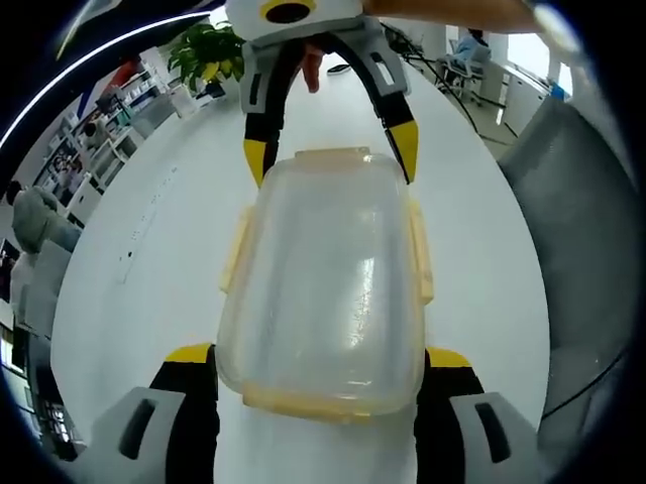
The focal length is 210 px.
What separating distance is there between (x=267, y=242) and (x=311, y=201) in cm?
3.7

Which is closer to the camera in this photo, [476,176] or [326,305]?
[326,305]

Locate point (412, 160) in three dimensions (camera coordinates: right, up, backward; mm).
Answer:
(65, 62, -131)

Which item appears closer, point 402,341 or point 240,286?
point 402,341

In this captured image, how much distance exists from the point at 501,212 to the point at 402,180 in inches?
6.69

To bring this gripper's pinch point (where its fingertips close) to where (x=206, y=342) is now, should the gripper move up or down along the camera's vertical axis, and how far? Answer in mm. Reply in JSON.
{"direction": "down", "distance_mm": 40}

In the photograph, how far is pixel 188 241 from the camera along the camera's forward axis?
0.795 ft

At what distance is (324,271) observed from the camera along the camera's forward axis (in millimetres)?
105

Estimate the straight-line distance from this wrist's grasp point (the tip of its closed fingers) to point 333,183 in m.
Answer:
0.095

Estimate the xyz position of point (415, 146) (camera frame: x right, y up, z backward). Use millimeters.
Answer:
(65, 70, -123)

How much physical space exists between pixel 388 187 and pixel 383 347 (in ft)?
0.311

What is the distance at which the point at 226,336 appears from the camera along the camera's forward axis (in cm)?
9.6

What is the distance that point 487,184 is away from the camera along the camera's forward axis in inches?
8.21

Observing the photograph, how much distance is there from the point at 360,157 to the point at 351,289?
0.098m

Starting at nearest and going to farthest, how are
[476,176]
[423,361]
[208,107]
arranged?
1. [423,361]
2. [476,176]
3. [208,107]

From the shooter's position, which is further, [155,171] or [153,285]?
[155,171]

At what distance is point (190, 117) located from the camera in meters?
0.587

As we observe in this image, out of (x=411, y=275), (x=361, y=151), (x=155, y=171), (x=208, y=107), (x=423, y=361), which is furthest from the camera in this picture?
(x=208, y=107)

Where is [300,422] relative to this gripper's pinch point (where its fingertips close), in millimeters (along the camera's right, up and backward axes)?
(-13, -88, -3)

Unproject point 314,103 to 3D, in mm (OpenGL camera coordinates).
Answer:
(-13, 316, -384)

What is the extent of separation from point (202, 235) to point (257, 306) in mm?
190

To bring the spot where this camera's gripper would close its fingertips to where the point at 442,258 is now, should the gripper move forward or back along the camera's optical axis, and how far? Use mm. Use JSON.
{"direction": "forward", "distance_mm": 51}

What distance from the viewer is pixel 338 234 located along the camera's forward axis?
0.377 ft

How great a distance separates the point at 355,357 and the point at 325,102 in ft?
1.534

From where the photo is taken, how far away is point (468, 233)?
0.596ft

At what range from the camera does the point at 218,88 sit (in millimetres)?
536

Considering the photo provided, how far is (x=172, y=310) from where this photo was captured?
7.72 inches
